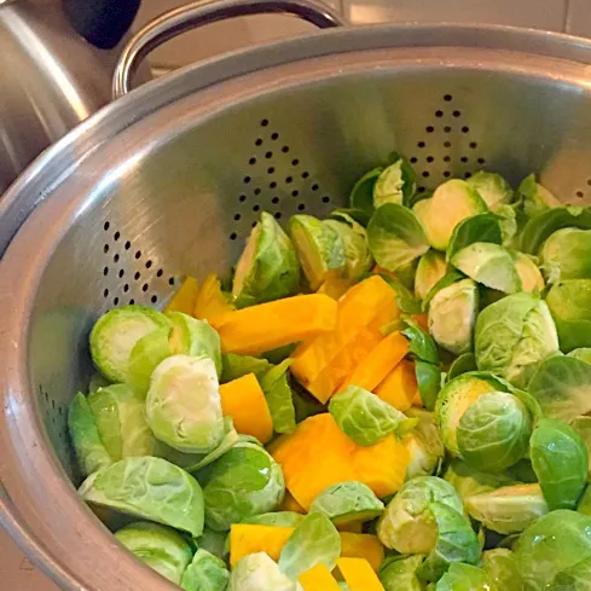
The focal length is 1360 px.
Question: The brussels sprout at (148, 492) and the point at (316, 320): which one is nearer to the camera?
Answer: the brussels sprout at (148, 492)

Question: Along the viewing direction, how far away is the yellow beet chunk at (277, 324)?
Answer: 508 mm

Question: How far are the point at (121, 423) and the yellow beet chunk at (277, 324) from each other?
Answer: 72 mm

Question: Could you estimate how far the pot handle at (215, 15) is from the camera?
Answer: 515 mm

